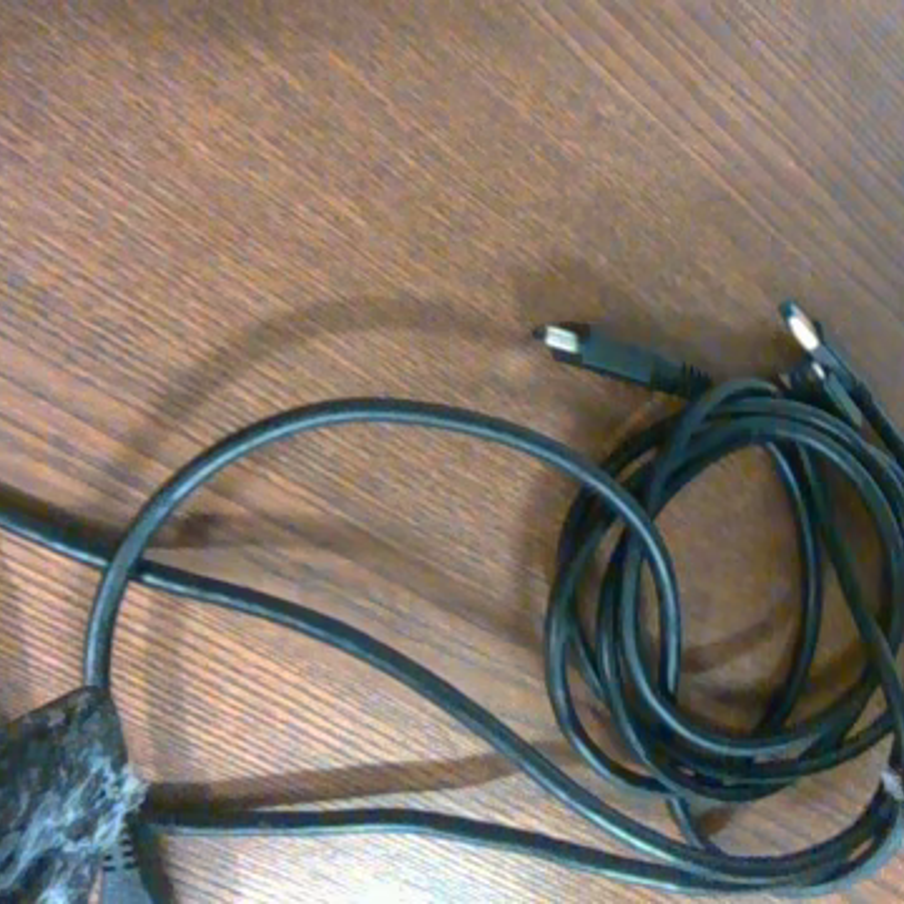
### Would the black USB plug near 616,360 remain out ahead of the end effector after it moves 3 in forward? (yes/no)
Yes

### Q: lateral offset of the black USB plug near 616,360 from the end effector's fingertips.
Right: 0.9 in

